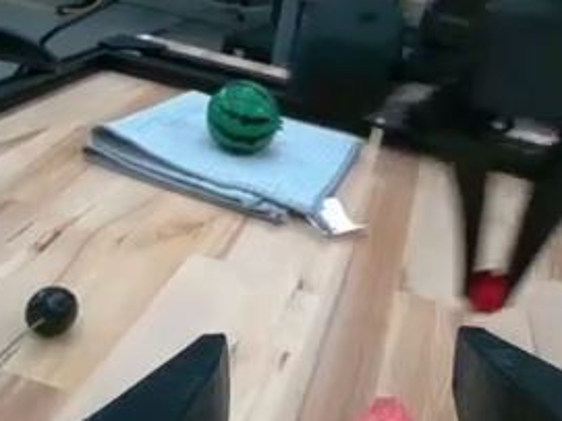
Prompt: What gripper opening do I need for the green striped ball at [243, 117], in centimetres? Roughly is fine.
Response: About 6 centimetres.

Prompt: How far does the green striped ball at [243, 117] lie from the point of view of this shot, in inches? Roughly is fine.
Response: About 22 inches.

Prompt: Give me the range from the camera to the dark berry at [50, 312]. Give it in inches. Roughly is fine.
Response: About 13 inches.

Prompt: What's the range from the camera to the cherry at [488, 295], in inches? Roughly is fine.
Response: About 11 inches.

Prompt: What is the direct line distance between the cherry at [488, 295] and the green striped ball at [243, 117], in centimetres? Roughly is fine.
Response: About 31 centimetres.

